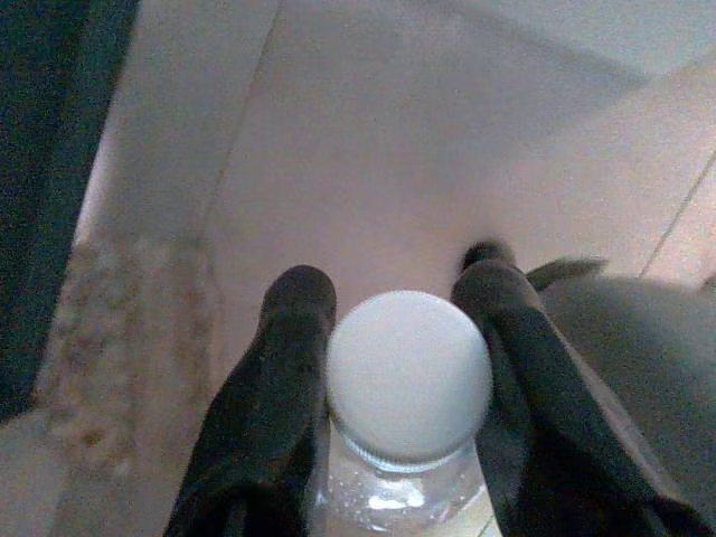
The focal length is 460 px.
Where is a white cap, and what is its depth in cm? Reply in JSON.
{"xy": [408, 374], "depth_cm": 7.3}
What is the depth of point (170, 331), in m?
0.670
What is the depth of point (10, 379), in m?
0.689
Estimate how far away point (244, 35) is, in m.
0.605
